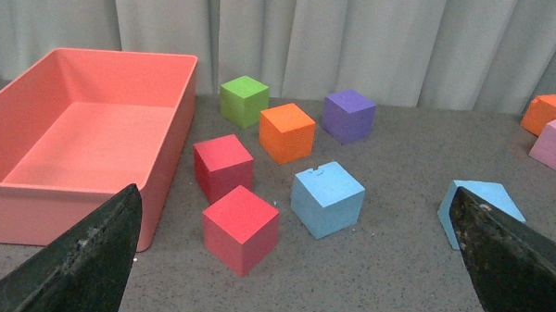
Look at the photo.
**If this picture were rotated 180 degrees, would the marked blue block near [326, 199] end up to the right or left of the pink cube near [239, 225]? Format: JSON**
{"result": "left"}

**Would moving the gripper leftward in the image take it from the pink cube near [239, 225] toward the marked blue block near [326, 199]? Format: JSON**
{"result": "no"}

